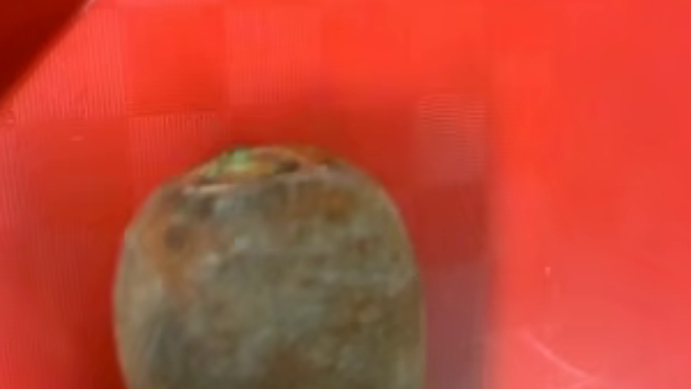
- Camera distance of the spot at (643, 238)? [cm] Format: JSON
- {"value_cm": 12.7}
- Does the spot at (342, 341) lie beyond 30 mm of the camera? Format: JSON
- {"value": true}
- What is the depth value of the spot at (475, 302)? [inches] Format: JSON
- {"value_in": 4.5}
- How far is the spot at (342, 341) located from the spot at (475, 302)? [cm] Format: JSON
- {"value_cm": 4.6}
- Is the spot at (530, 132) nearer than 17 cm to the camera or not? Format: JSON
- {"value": true}
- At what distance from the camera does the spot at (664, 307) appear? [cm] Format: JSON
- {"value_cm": 13.2}
